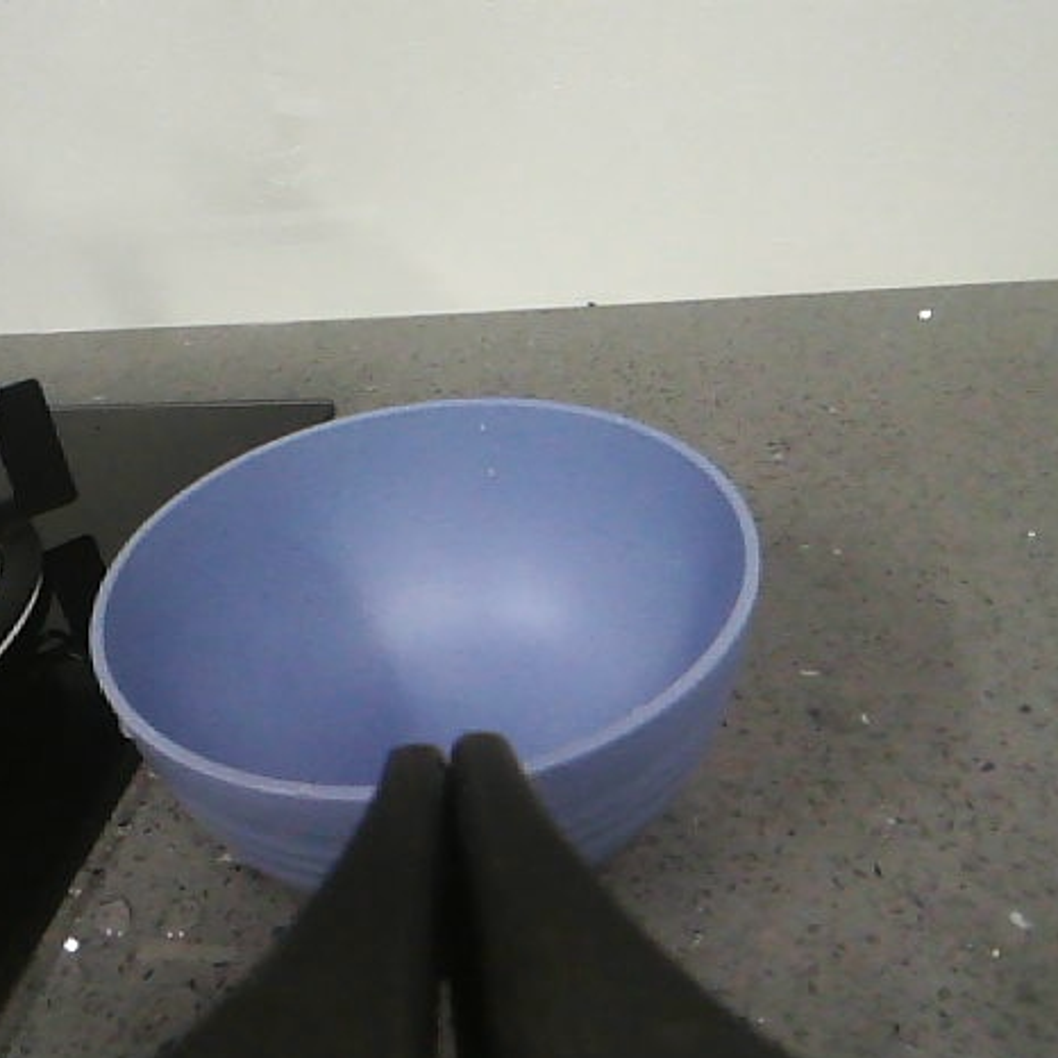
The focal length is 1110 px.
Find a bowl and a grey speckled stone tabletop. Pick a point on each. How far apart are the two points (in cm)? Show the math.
Bowl: pixel (425, 627), depth ≈ 31.8 cm
Grey speckled stone tabletop: pixel (945, 568), depth ≈ 33.5 cm
Difference in the image plane ≈ 15.6 cm
Depth difference = 33.5 - 31.8 = 1.7 cm
Distance = sqrt(difference in the image plane^2 + depth difference^2) = sqrt(15.6^2 + 1.7^2) = 15.7 cm
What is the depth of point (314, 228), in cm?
55.0
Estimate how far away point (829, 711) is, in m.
0.292
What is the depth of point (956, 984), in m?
0.225
